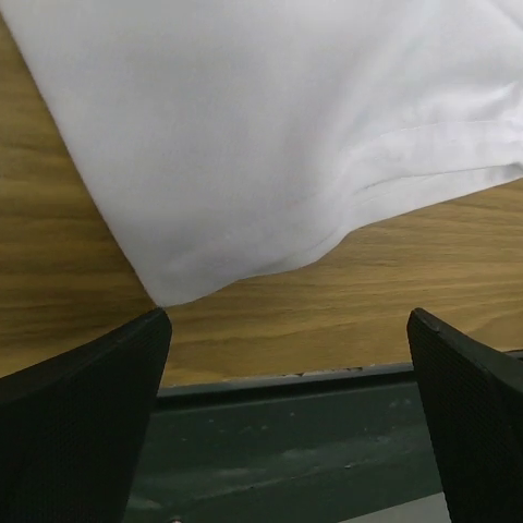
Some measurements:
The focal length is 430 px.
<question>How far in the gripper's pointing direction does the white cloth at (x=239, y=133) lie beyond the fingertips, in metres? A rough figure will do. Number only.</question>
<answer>0.04</answer>
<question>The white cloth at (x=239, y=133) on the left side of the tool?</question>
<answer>Yes.</answer>
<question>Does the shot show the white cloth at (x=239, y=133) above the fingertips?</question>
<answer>Yes.</answer>
